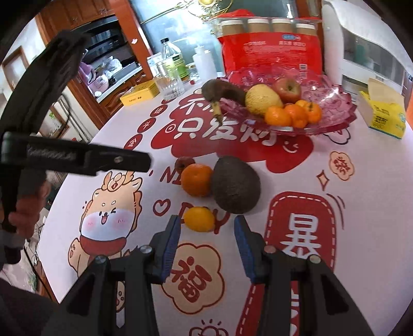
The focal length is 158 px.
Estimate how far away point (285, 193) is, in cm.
18.6
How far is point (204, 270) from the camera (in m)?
0.160
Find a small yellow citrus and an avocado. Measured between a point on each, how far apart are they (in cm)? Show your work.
Small yellow citrus: pixel (199, 219), depth ~ 17.3 cm
Avocado: pixel (236, 185), depth ~ 15.7 cm
Gap across the image ~ 5.4 cm
Depth gap = 17.3 - 15.7 = 1.6 cm
Straight-line distance = sqrt(gap across the image**2 + depth gap**2) = sqrt(5.4**2 + 1.6**2) = 5.6 cm
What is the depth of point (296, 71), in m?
0.261
